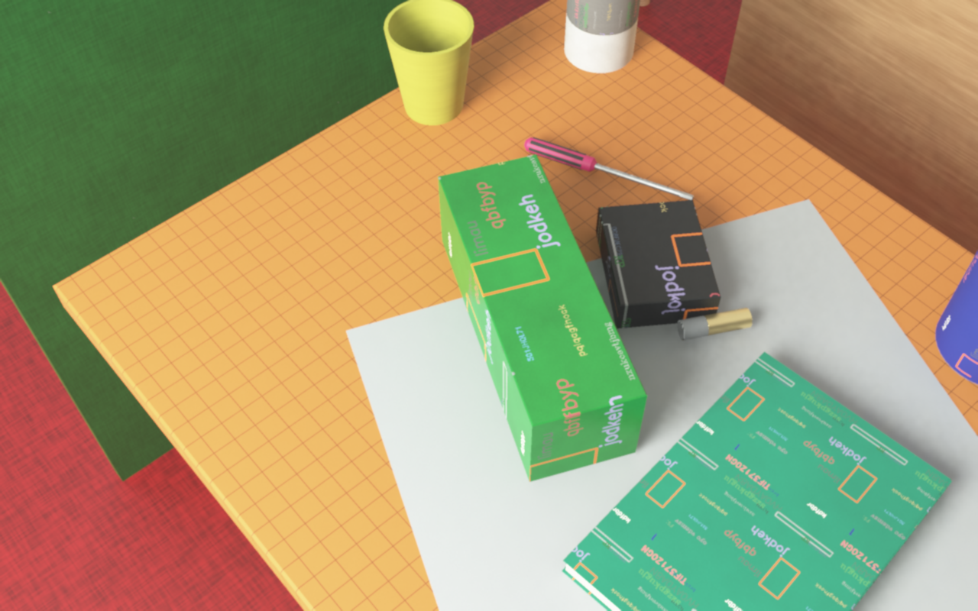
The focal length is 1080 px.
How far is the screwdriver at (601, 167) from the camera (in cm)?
84.8
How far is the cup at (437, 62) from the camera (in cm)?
83.5
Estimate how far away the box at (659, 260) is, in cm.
77.6
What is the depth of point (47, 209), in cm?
104.8
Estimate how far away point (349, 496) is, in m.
0.687
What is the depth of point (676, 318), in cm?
75.8
